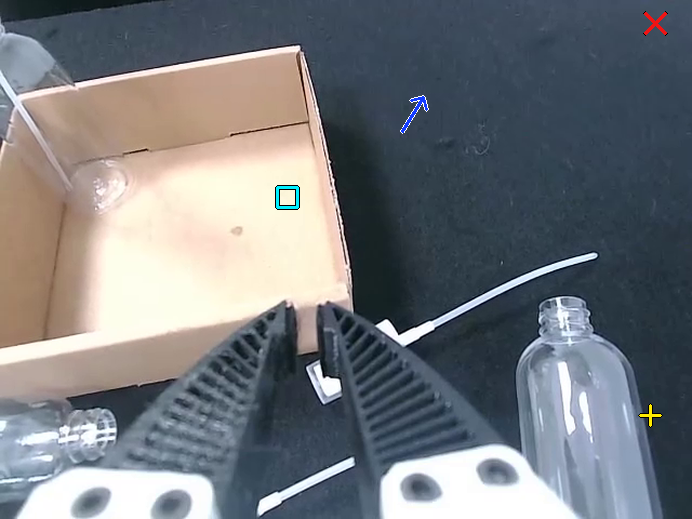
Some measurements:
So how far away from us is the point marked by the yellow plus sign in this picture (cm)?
20.1
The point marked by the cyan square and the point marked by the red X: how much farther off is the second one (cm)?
4.2
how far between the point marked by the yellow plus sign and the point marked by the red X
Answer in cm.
25.3
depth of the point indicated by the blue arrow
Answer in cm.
30.1
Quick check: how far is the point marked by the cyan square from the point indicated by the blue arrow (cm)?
10.7
